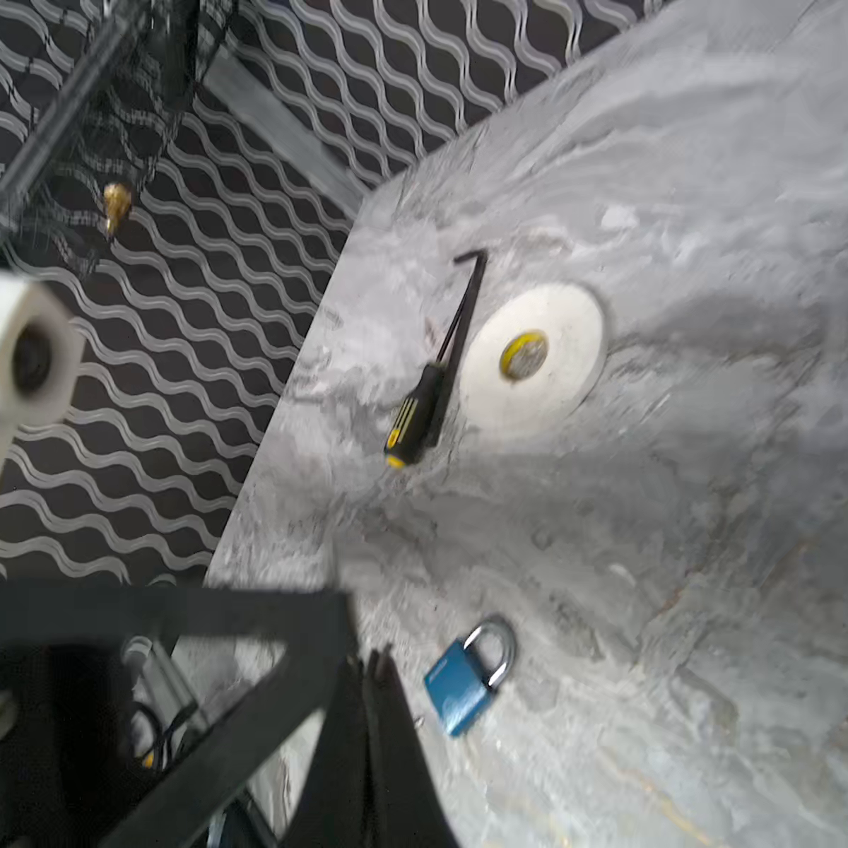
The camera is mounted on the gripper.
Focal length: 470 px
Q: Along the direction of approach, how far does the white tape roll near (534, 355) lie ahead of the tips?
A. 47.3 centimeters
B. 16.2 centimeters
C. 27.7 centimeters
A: C
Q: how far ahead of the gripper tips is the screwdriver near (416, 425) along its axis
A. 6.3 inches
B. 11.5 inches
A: B
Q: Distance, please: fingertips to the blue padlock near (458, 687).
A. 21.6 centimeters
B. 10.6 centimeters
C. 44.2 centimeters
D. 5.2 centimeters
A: A
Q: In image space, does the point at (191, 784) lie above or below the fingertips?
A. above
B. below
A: B
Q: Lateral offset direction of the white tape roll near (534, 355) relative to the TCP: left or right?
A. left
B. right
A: B
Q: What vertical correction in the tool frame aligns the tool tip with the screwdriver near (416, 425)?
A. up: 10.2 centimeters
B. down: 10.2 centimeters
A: B
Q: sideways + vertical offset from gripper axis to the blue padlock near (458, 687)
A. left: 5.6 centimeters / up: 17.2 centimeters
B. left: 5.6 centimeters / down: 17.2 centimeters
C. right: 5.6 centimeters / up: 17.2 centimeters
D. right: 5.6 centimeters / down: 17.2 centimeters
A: D
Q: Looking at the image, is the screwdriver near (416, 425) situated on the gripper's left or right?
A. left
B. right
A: B
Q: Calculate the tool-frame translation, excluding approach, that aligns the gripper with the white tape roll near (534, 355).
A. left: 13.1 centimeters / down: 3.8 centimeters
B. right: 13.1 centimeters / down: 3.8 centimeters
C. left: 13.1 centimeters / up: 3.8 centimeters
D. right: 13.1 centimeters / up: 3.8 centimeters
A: B
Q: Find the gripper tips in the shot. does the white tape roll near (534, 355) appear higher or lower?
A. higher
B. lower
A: A
